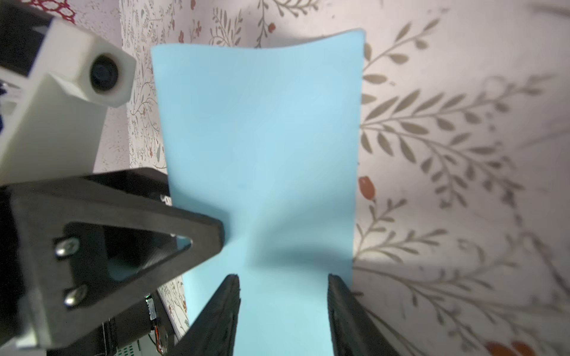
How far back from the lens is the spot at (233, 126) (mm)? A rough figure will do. 108 mm
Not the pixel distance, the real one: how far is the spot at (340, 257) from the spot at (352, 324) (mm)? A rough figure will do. 31 mm
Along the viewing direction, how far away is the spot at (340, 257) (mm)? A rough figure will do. 94 mm
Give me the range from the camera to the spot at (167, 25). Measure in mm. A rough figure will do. 241 mm
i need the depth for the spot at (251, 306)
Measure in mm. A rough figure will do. 128 mm
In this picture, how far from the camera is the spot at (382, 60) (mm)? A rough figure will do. 75 mm
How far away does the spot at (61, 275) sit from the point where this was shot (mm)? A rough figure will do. 84 mm
